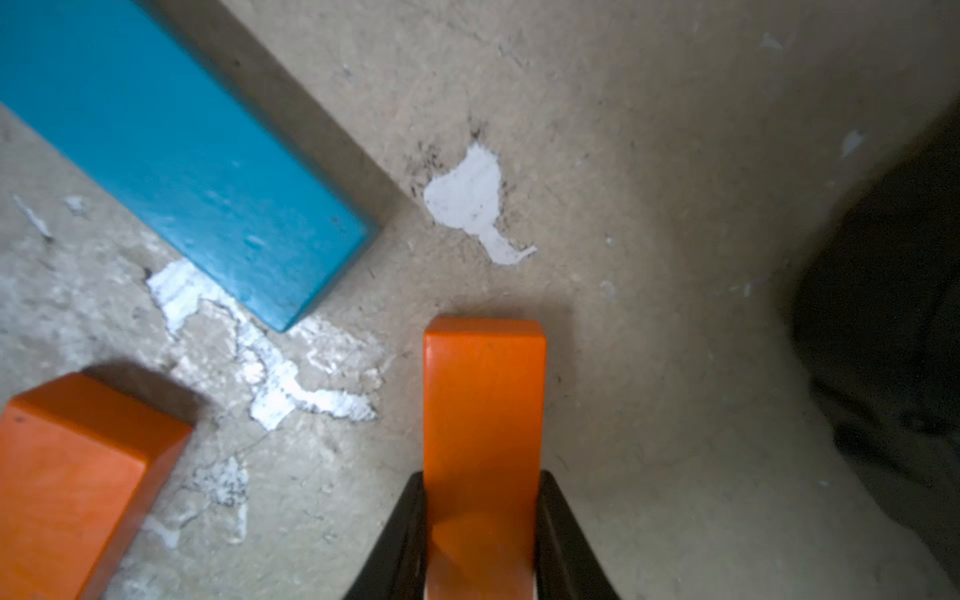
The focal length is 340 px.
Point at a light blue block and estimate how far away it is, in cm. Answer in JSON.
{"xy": [105, 84], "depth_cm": 6.0}
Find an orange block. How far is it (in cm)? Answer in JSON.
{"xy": [485, 357], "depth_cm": 7.6}
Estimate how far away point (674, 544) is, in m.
0.116
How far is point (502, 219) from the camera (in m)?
0.088
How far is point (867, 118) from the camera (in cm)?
9.6
